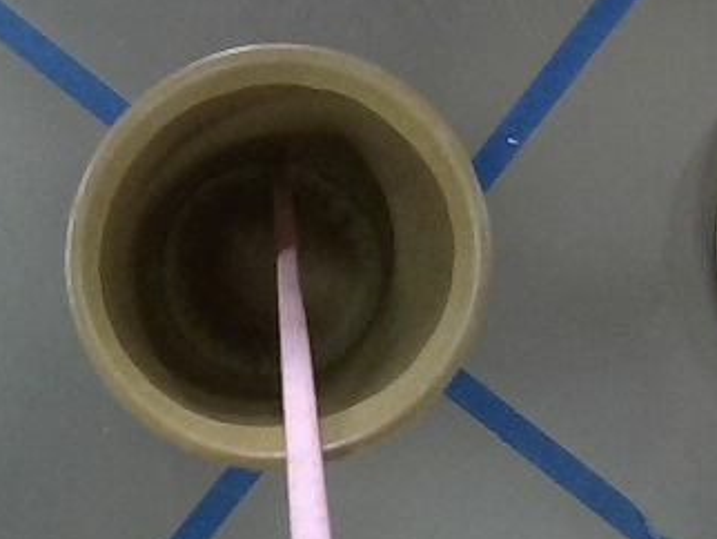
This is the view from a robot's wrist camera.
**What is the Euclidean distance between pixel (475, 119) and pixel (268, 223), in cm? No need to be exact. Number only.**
7

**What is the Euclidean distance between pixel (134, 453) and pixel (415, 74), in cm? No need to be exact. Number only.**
15

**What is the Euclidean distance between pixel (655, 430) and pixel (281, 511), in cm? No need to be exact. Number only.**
12

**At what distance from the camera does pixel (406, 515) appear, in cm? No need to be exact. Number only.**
33

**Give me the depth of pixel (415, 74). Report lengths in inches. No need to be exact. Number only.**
13

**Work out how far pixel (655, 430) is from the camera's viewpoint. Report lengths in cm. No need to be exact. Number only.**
34

